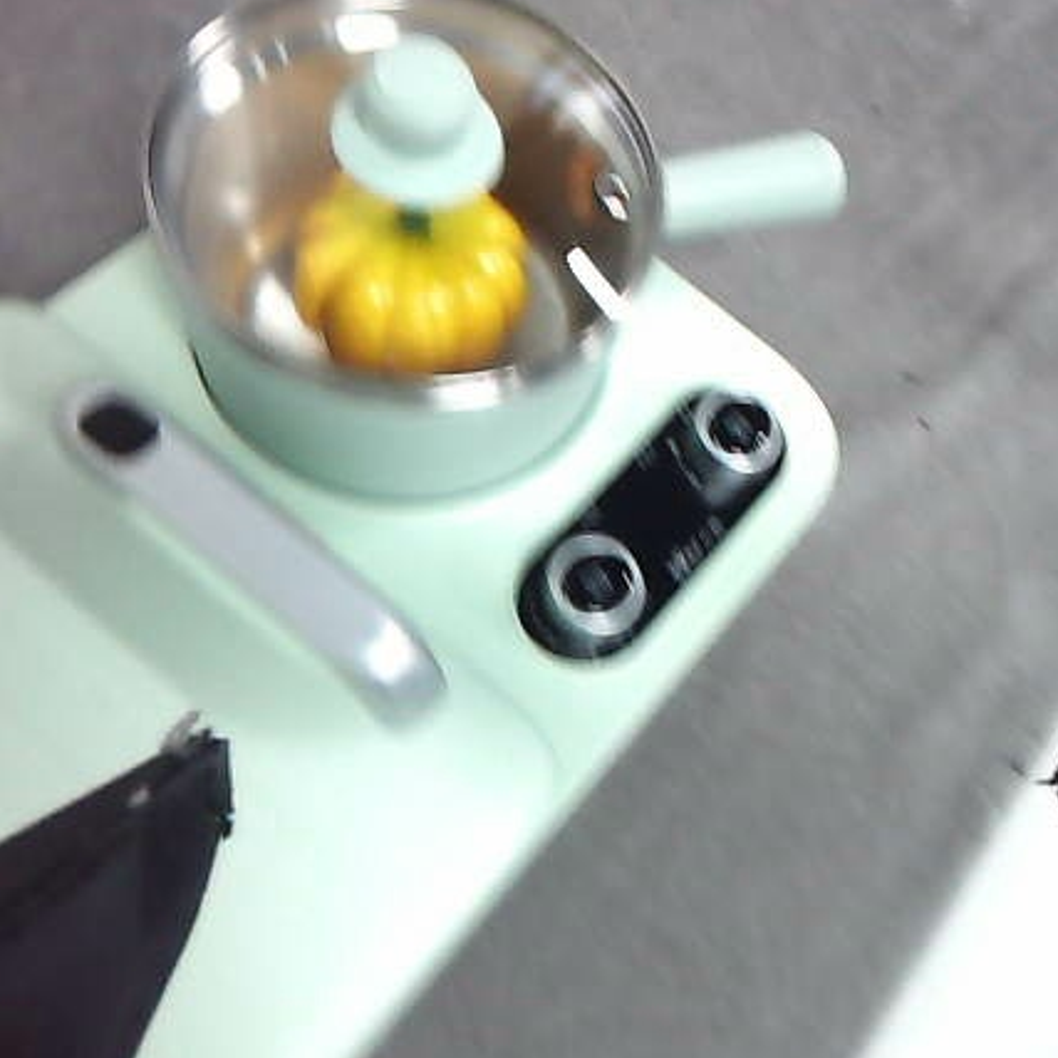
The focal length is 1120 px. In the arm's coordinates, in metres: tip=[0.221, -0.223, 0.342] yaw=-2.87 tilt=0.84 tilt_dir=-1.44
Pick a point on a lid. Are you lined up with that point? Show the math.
Lid: pixel (263, 144)
Where the gripper would land if lowered vertically: (518, 978)
Gap right in the picture ~ -0.099 m
Gap up in the picture ~ 0.236 m
Picture right, in the arm's axes = (cos(yaw), sin(yaw)) = (cos(-2.87), sin(-2.87)) = (-0.963, -0.268)
Picture up, in the arm's axes = (-sin(yaw), cos(yaw)) = (0.268, -0.963)
Move = gap right * picture right + gap up * picture up = -0.099 * (-0.963, -0.268) + 0.236 * (0.268, -0.963) = (0.159, -0.201) m
Target = tip + move = (0.221, -0.223) + (0.159, -0.201) = (0.380, -0.424) m
Length of the move = sqrt(0.159**2 + (-0.201)**2) = 0.256 m
Lined up (within 0.02 m)? 0.256 >= 0.02, so no
